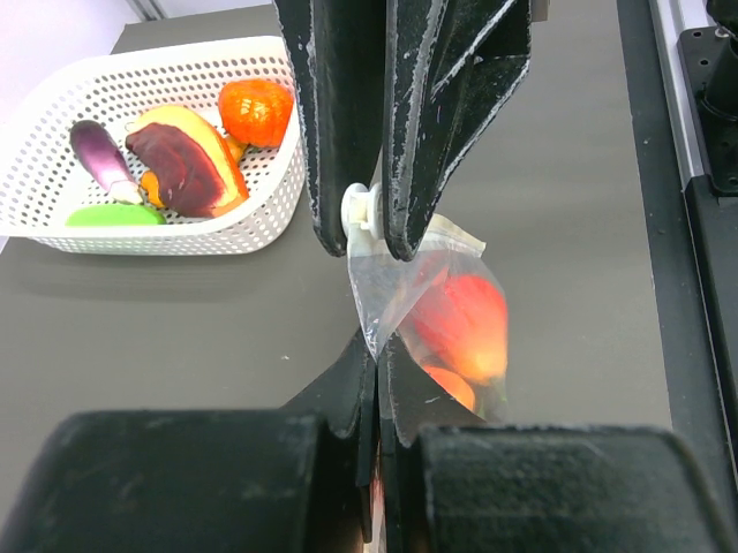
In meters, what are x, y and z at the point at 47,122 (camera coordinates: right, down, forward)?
(-0.386, -0.183, 0.526)

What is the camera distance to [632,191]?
395 mm

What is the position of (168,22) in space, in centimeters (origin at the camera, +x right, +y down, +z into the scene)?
(-31.8, -39.4, 68.9)

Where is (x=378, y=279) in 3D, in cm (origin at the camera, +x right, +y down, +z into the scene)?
(0.1, 0.1, 11.8)

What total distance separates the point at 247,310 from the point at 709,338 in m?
0.39

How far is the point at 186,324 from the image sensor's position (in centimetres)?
43.5

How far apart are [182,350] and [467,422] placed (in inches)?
15.74

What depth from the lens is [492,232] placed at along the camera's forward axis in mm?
407

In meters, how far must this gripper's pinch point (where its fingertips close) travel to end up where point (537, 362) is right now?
0.24

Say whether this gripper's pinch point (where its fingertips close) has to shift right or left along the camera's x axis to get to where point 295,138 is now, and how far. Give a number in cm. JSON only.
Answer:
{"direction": "left", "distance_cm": 7.1}

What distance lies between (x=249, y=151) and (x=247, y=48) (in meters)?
0.11

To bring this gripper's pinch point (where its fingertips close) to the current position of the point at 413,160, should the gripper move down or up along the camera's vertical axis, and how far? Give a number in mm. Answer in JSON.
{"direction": "up", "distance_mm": 45}

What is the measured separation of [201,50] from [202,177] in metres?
0.16

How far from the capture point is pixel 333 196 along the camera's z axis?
10.6 cm

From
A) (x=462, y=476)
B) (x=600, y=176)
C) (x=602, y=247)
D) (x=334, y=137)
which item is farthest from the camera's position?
(x=600, y=176)

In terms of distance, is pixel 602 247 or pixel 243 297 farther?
pixel 243 297

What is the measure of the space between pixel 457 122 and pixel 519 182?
32.2 cm

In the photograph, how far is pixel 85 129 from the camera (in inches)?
20.85

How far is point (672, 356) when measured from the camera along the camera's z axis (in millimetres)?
337

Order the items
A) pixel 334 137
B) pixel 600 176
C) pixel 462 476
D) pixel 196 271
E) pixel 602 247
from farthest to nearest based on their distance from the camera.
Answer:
1. pixel 196 271
2. pixel 600 176
3. pixel 602 247
4. pixel 334 137
5. pixel 462 476

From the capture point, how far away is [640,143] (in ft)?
1.40

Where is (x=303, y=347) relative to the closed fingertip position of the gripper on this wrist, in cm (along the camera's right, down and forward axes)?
(-6.4, 4.3, 24.9)

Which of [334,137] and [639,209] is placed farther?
[639,209]

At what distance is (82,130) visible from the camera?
528mm

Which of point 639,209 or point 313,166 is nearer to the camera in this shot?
point 313,166

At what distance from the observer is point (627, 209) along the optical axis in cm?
38.9

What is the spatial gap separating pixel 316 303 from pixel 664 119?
0.38 meters
